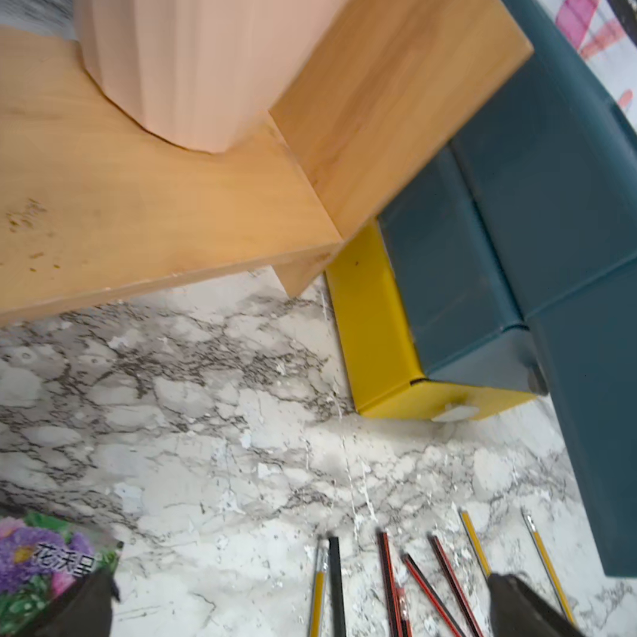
> What is the forward (approach-axis) distance from the jaw tips to the black pencil @ x=334, y=541?
[A] 6.5 centimeters [B] 13.3 centimeters [C] 3.2 centimeters [D] 27.1 centimeters
B
> How far is it from the fingertips to the yellow lowest drawer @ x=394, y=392?
[A] 9.4 centimeters [B] 14.6 centimeters [C] 35.2 centimeters [D] 22.6 centimeters
D
> For alignment with the black pencil @ x=334, y=541, is a left correction of the hand required?
[A] Yes [B] No
B
